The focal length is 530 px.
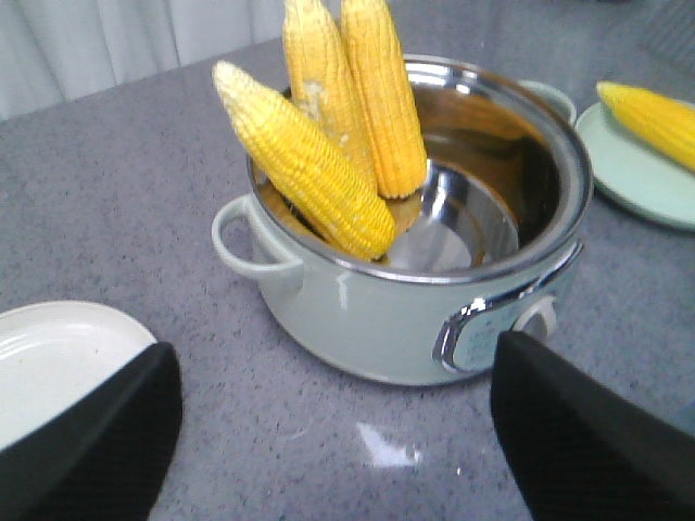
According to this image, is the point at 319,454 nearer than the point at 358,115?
Yes

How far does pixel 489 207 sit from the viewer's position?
0.453m

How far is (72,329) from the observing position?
420mm

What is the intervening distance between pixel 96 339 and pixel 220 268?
0.382 feet

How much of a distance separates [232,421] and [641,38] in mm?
767

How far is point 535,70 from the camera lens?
2.369ft

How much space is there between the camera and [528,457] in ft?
0.335

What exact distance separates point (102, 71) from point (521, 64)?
54.1 cm

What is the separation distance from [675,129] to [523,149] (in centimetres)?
24.1

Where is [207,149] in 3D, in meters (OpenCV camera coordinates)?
(-0.140, -0.098, 0.600)

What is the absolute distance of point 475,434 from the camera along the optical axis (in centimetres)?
38.4

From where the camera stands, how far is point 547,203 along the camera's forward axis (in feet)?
1.262

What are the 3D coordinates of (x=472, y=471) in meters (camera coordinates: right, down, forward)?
(0.094, 0.158, 0.367)

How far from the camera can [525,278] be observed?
0.321 meters

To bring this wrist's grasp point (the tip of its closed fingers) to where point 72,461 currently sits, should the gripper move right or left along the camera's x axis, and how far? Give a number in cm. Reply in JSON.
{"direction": "left", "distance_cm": 3.5}

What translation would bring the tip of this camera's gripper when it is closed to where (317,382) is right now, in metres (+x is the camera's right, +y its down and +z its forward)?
(-0.013, 0.080, 0.289)

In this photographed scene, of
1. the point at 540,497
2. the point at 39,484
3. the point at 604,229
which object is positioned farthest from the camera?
the point at 604,229

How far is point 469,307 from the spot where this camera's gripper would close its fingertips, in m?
0.213

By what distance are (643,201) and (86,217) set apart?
1.783 feet

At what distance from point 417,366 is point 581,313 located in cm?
18.3

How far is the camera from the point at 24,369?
1.326ft

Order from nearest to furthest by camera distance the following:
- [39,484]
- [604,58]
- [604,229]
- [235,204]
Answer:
[39,484] → [235,204] → [604,229] → [604,58]

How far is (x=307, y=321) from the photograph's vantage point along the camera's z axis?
1.203 ft

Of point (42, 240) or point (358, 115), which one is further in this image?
point (42, 240)

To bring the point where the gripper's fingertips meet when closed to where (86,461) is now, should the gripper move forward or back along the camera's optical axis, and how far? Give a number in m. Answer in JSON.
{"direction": "back", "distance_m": 0.045}

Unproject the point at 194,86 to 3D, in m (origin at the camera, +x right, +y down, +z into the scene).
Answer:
(-0.176, -0.192, 0.686)

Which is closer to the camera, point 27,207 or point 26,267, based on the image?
point 26,267
